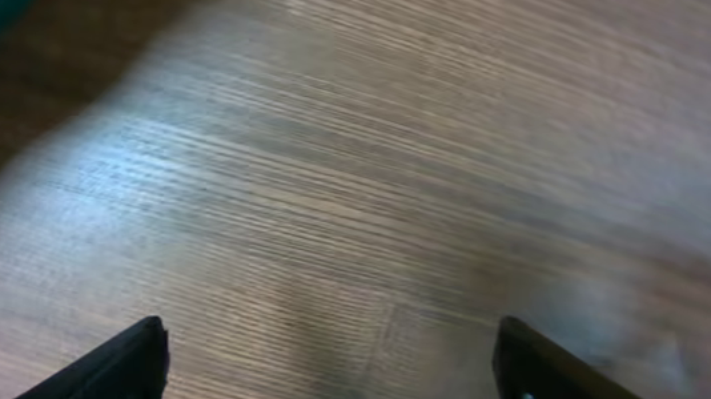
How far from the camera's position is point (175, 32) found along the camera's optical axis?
6.53 inches

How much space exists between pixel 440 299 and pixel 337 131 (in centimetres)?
8.3

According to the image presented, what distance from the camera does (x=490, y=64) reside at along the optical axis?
0.19m

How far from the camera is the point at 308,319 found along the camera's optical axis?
17.6cm

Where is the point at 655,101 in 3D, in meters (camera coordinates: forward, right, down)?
(0.202, 0.138, -0.045)

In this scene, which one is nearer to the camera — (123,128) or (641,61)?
(123,128)

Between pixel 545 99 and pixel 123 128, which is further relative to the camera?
pixel 545 99

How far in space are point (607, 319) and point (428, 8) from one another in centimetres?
15.9

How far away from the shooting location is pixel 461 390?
7.37 inches

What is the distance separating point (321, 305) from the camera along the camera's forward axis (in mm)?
177

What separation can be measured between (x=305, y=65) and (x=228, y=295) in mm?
98

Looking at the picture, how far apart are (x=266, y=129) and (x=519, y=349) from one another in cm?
12.4

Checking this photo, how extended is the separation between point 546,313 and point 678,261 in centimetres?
6.9

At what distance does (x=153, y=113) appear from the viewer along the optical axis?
0.17 m

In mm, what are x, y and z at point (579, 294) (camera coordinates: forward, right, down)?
(196, 99, 42)

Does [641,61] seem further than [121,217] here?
Yes

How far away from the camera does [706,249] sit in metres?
0.21

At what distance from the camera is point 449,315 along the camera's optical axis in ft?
0.61

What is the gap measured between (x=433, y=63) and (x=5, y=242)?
0.18 m

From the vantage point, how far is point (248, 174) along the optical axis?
0.17 meters

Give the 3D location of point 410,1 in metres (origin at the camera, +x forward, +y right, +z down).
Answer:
(0.182, 0.023, -0.084)
